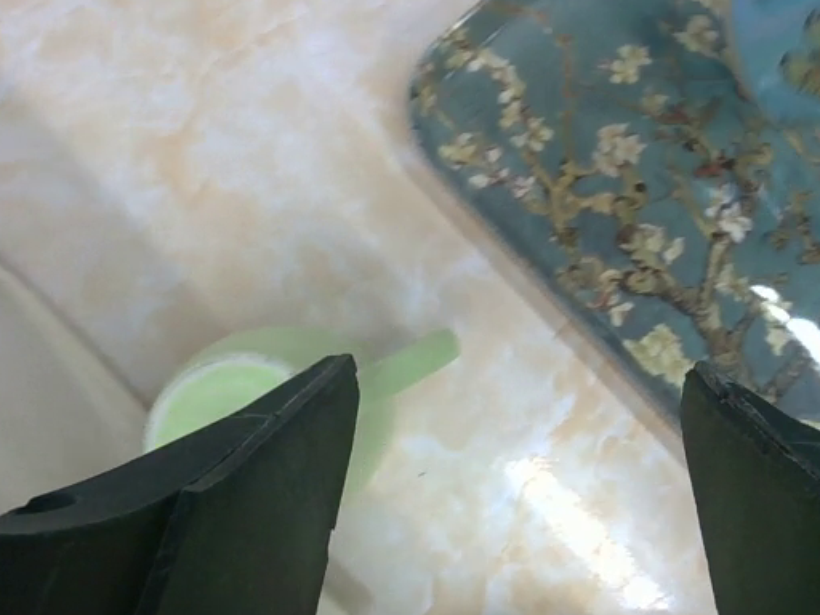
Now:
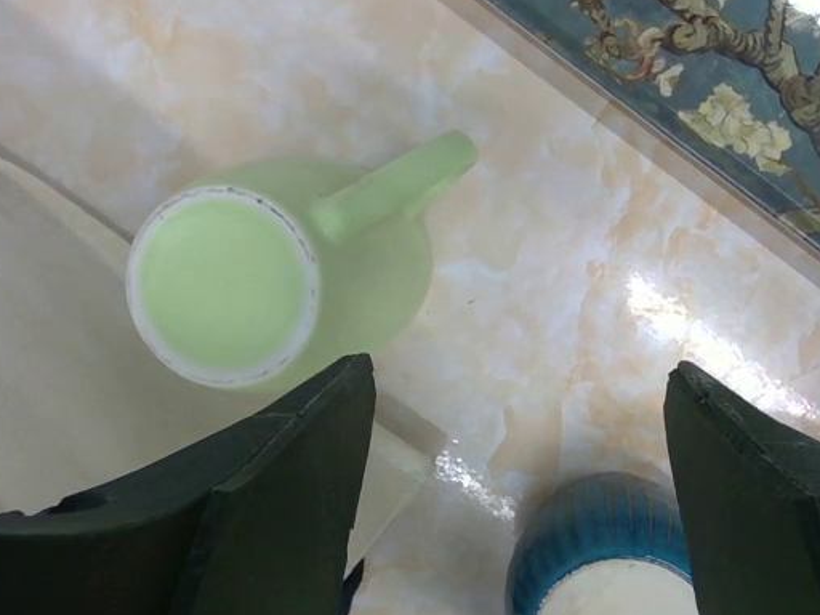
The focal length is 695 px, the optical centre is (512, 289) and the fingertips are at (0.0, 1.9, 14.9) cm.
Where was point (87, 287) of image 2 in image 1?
[54, 400]
